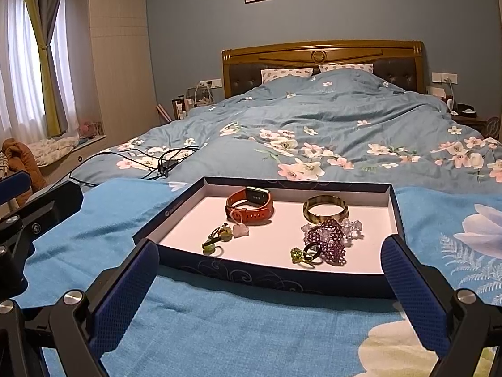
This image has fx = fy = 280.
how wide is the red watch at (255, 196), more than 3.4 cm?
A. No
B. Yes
B

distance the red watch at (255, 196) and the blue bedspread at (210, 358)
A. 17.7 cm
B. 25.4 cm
B

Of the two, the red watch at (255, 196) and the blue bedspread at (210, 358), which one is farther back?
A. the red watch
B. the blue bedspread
A

